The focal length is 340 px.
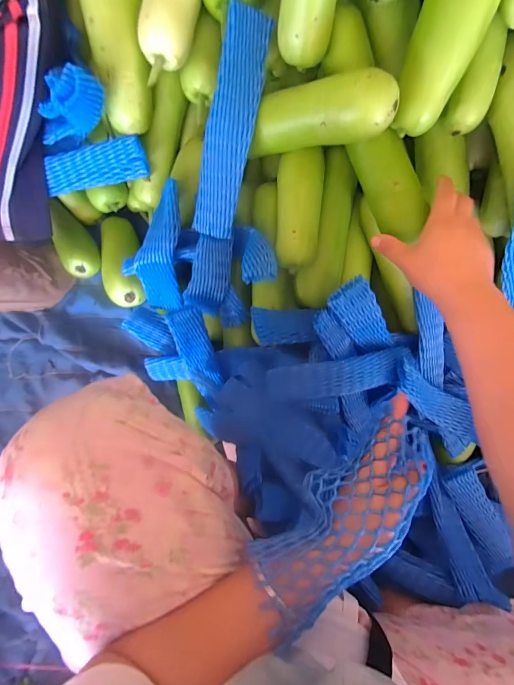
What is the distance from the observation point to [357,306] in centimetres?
40.5

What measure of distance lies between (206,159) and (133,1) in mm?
174

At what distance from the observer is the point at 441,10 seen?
0.299 metres

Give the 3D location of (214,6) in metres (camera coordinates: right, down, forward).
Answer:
(-0.046, -0.364, 0.365)

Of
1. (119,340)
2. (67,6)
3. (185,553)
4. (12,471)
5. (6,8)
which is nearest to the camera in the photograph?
(12,471)

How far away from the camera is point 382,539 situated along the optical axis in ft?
0.906

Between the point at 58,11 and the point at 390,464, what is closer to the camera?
the point at 390,464

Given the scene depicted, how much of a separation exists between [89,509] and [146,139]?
45.2 centimetres

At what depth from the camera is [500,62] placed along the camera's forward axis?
0.343 meters

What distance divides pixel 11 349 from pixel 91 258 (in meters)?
0.243

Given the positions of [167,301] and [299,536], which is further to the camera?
[167,301]

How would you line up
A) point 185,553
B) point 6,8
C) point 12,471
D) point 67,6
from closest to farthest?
point 12,471
point 185,553
point 6,8
point 67,6

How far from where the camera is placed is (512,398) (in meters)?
0.256

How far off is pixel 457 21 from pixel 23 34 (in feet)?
1.424

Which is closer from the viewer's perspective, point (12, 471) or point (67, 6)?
point (12, 471)

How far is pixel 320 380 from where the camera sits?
41.9cm

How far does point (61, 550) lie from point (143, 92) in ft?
1.571

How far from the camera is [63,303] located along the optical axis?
601 mm

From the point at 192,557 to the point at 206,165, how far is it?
0.410 m

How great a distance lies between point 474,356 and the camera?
0.282 meters

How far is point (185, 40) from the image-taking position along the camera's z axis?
14.50 inches

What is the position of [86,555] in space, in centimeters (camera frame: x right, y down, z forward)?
(-12.5, 15.5, 24.6)

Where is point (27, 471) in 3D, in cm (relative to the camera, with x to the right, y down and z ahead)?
(-16.2, 9.1, 23.8)
